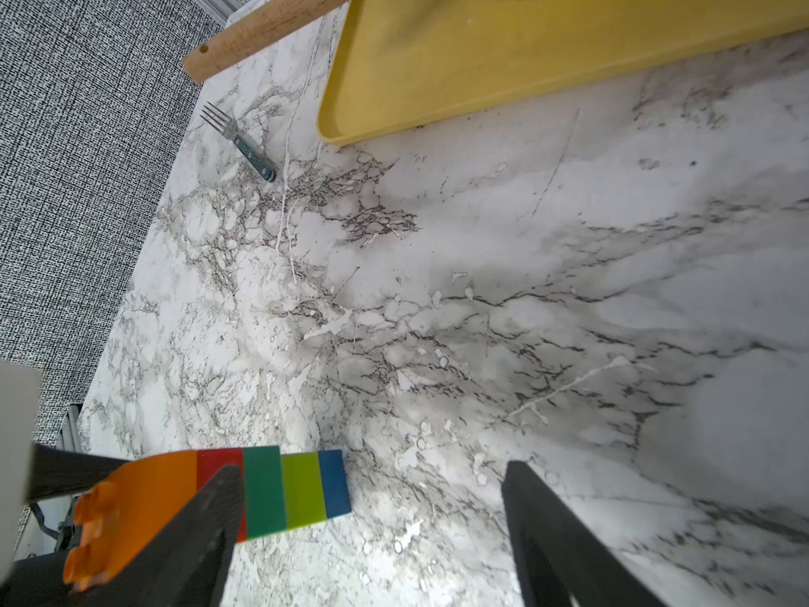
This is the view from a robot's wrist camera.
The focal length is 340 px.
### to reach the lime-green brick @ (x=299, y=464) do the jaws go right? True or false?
false

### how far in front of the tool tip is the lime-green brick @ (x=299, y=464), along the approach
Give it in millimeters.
In the pointing direction, the distance still to close between the jaws and the lime-green brick @ (x=299, y=464) is 58 mm.

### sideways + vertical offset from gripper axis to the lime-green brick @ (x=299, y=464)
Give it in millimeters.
In the gripper's frame, pointing the fingers straight at the lime-green brick @ (x=299, y=464) calls for a shift of 38 mm to the left and 65 mm down.

